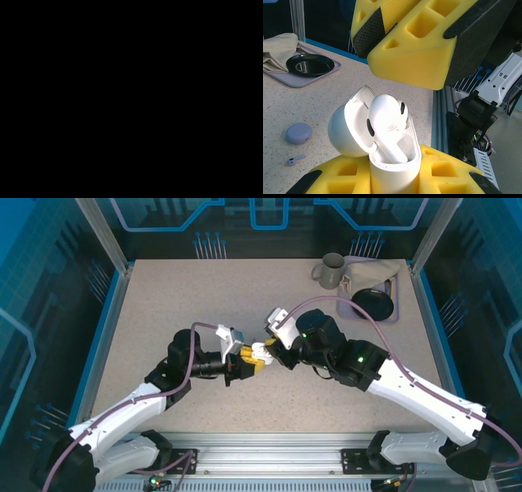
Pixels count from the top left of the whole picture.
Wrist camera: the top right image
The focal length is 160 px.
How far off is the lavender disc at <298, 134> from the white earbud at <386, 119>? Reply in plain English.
Looks like 32.9 cm.
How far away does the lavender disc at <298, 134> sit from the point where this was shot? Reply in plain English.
Estimated at 32.7 cm.
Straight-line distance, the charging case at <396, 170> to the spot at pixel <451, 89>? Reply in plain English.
Best guess: 71.7 cm.
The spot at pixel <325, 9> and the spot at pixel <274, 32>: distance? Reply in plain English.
It's about 23.4 cm.
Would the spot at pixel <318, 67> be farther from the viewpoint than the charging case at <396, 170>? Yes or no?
Yes.
